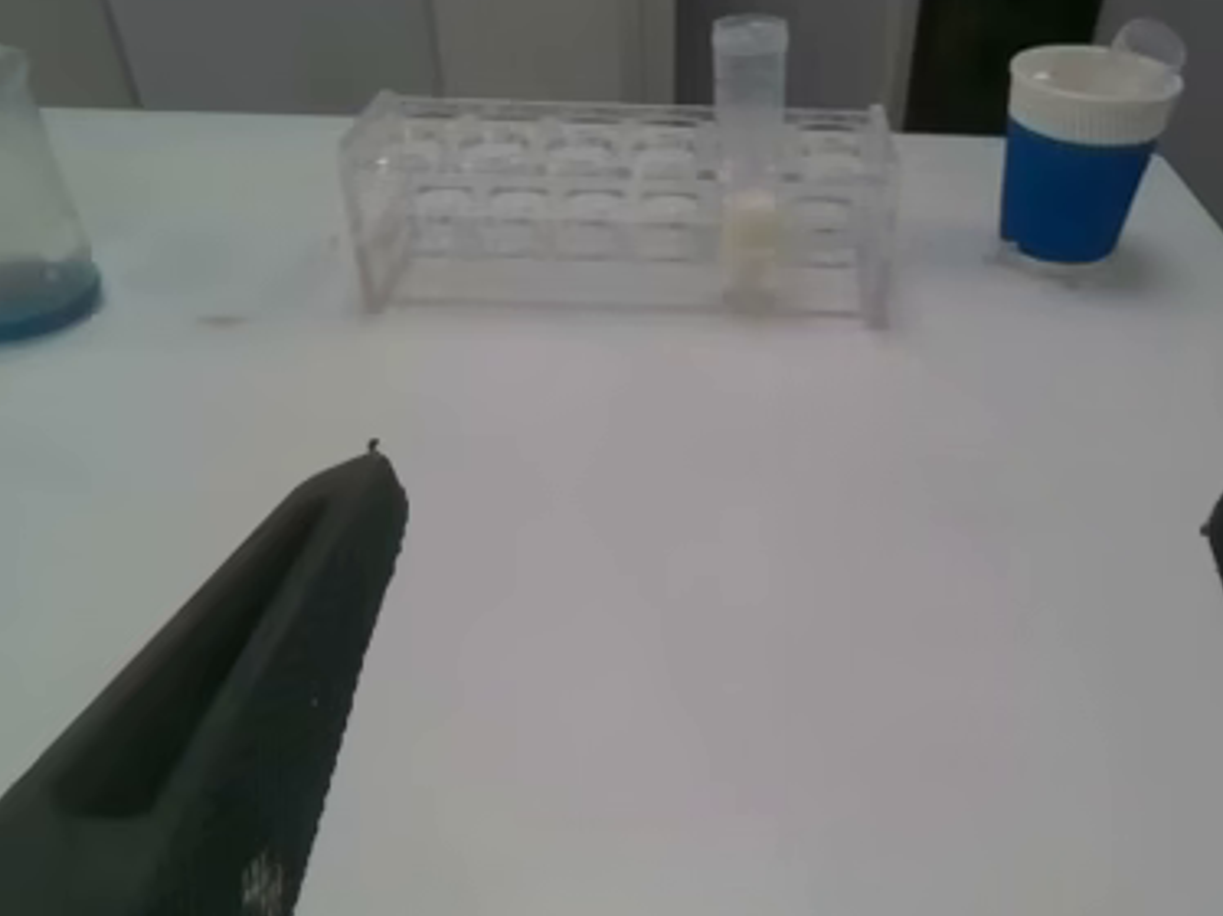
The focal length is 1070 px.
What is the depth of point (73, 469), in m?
0.391
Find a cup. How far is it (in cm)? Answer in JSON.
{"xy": [1093, 93], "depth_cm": 51.0}
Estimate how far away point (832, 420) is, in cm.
42.6
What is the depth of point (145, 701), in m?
0.082
